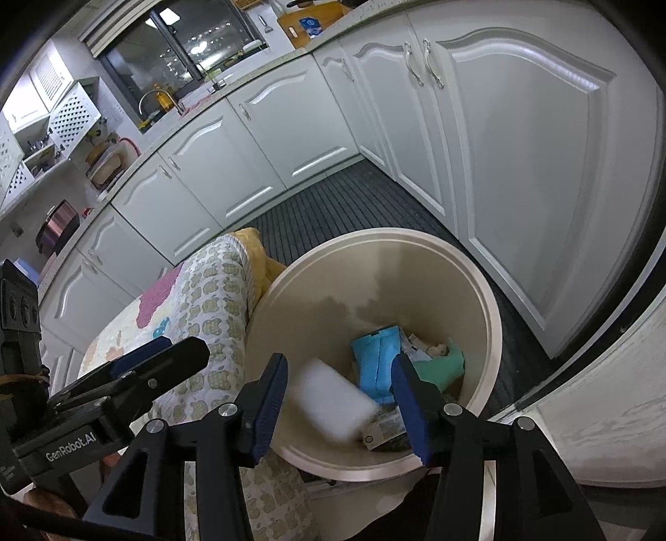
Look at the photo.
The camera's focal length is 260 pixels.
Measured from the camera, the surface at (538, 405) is 0.413 metres away.
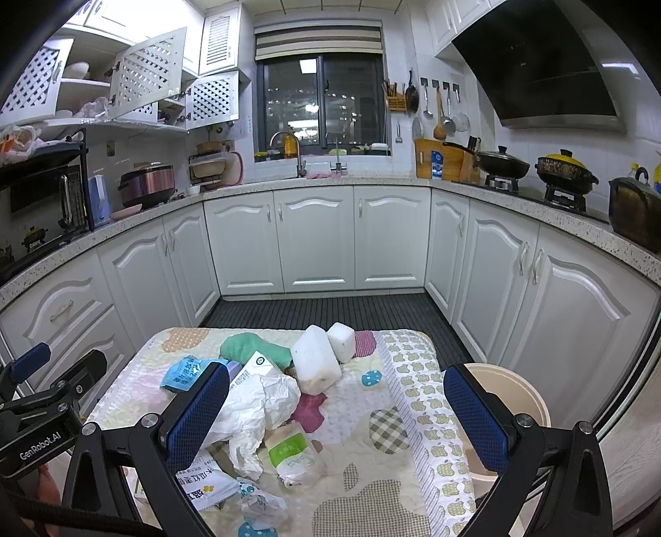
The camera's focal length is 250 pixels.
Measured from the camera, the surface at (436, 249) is 1.390 metres away.
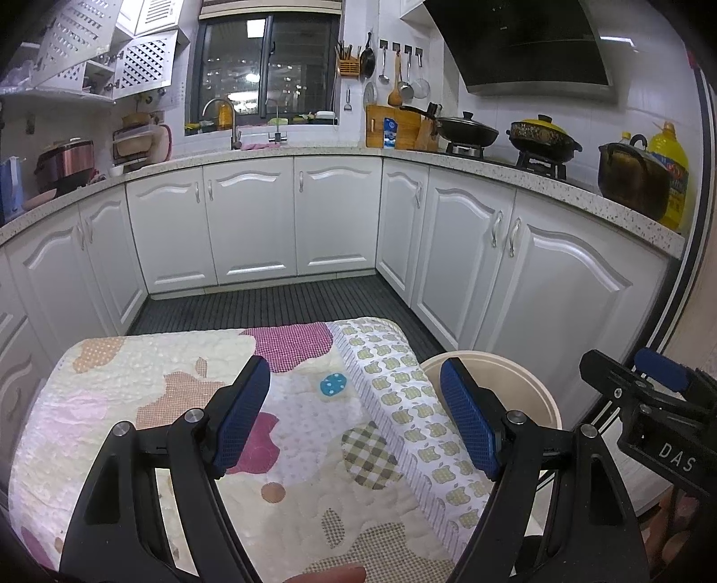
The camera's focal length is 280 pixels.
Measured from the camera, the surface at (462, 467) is 0.202 metres away.
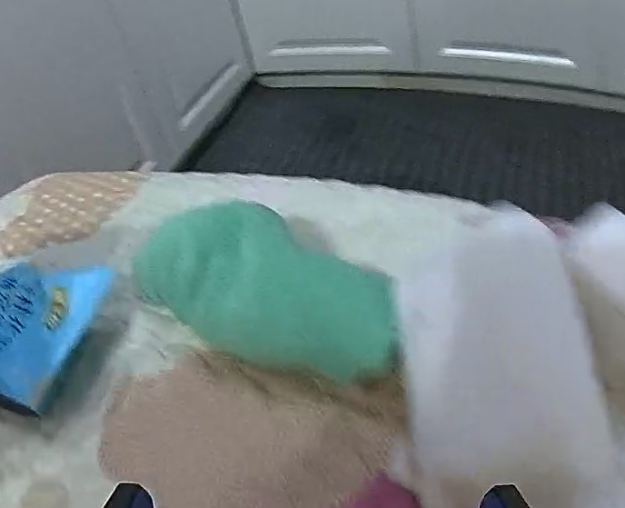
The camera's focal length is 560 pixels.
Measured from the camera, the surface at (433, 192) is 1.104 metres away.
